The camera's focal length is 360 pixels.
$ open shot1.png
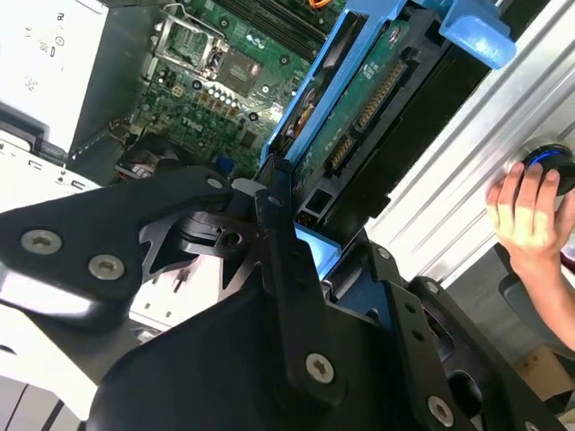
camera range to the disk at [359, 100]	117 millimetres
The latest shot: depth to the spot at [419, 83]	107 millimetres
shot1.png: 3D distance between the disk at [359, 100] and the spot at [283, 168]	43 millimetres
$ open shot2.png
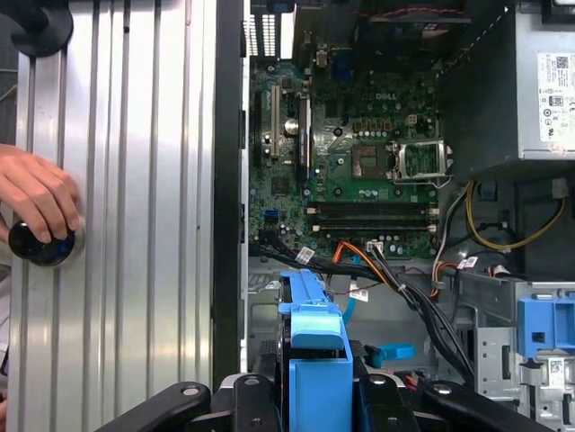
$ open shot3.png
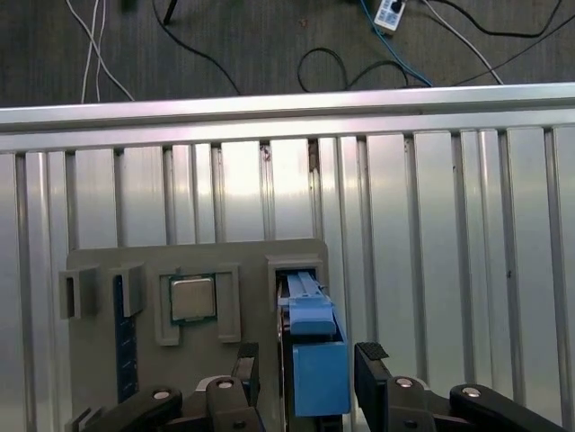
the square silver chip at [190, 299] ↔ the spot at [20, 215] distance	162 millimetres
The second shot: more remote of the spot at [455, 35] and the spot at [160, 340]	the spot at [160, 340]
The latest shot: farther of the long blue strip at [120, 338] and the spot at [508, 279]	the spot at [508, 279]
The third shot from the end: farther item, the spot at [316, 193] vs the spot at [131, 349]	the spot at [316, 193]
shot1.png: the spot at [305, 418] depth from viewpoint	60 millimetres
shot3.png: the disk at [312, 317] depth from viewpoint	132 millimetres
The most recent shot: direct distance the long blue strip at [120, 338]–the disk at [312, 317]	187 millimetres
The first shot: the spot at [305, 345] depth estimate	66 millimetres
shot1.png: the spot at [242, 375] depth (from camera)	64 millimetres
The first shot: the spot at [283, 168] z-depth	147 millimetres
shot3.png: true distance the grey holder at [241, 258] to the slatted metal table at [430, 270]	156 millimetres
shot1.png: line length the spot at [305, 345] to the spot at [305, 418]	12 millimetres
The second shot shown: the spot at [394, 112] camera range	446 millimetres
